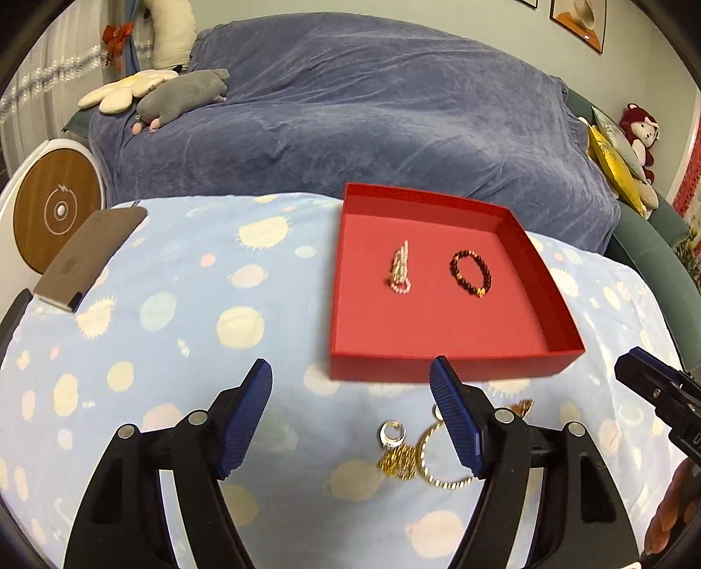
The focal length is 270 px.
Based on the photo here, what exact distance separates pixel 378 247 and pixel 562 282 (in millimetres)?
299

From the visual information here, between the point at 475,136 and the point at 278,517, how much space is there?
107.3 centimetres

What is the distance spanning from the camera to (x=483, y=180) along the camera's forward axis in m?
0.725

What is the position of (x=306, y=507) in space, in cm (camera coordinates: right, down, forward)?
(-3.2, 14.7, 14.2)

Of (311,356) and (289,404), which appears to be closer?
(289,404)

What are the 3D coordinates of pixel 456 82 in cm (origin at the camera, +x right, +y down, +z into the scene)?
(45.0, -91.7, 84.3)

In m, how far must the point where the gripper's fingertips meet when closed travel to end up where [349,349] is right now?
0.101

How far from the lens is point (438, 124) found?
77.8 centimetres

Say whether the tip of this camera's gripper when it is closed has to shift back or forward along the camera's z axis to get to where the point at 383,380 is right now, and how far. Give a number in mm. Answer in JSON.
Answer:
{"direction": "forward", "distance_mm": 76}

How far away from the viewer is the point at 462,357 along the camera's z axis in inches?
6.99

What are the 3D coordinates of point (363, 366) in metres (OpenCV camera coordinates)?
(0.008, 0.051, 0.187)

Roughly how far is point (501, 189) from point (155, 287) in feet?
3.014

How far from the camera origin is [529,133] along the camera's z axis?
0.860 m

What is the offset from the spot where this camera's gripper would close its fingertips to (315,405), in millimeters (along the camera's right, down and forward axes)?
(-28, 51, 65)

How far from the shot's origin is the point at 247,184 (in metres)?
0.757

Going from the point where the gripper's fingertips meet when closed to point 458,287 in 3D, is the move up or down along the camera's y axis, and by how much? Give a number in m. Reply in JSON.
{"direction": "up", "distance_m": 0.043}

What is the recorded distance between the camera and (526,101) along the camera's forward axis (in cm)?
87.4

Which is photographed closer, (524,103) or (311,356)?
(311,356)

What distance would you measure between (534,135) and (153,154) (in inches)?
60.65

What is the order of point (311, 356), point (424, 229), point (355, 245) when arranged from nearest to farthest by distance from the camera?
point (311, 356) < point (355, 245) < point (424, 229)

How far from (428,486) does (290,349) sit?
0.159 meters

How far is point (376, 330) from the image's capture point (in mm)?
246

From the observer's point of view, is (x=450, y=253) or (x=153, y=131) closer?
(x=450, y=253)

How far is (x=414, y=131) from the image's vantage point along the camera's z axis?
0.704 m

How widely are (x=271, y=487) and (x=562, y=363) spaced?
0.892ft

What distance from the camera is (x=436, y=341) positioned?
244mm

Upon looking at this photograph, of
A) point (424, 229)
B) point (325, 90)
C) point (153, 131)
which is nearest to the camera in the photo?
point (424, 229)
